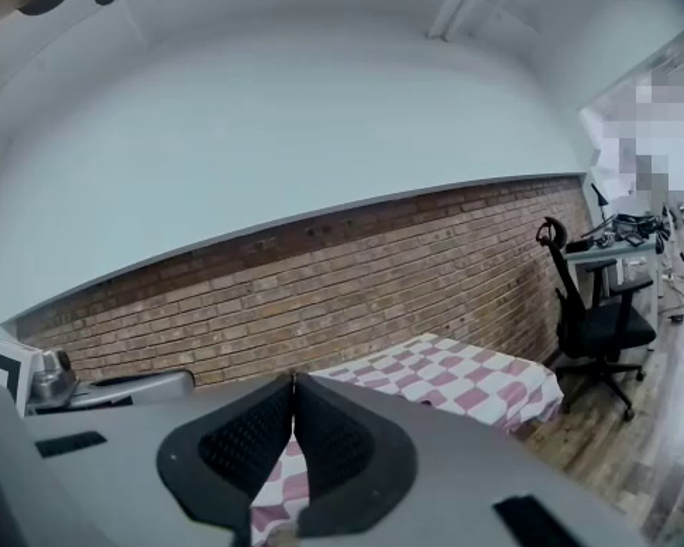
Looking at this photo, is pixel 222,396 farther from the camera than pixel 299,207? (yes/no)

no

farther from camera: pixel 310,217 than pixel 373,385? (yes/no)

yes

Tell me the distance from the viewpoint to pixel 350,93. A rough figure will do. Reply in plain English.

Pixel 350,93 has a depth from the camera of 915mm.

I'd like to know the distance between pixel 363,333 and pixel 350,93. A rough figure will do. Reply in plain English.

As the crow flies, pixel 363,333 to pixel 350,93 is 1191mm.

